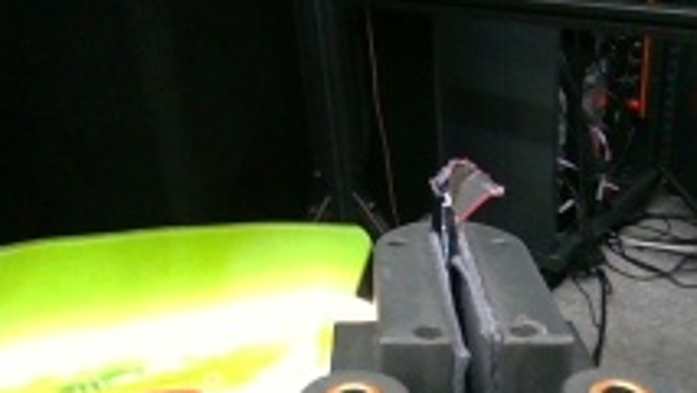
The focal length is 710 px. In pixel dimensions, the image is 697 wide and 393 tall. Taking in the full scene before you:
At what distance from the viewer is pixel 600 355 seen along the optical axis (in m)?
1.413

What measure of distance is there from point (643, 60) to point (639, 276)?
55.9 centimetres

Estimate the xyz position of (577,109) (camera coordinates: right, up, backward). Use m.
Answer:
(0.527, 0.198, -1.620)

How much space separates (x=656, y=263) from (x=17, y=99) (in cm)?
145.0

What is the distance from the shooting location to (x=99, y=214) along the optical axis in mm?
1299

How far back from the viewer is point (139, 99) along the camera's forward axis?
1299 mm

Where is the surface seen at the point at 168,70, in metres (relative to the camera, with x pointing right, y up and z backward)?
(-0.326, 0.228, -1.325)

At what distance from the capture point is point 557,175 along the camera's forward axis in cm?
157.9

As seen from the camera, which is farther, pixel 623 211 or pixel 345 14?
pixel 623 211

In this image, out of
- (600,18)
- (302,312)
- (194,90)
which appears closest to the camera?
(302,312)

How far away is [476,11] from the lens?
1.152 metres

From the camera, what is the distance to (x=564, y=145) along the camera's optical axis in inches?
63.80

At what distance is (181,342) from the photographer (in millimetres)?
232

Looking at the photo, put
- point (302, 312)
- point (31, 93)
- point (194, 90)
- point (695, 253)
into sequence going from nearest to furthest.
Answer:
point (302, 312) < point (31, 93) < point (194, 90) < point (695, 253)

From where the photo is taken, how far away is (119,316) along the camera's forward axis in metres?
0.222

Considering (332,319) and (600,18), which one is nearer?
(332,319)

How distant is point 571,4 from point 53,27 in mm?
806

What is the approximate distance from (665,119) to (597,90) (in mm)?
308

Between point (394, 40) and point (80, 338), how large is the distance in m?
1.324

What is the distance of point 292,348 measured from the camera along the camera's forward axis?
9.85 inches

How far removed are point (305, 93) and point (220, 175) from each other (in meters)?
0.237

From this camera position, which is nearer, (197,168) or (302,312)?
(302,312)

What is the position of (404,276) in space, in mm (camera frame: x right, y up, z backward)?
(7, -11, -95)
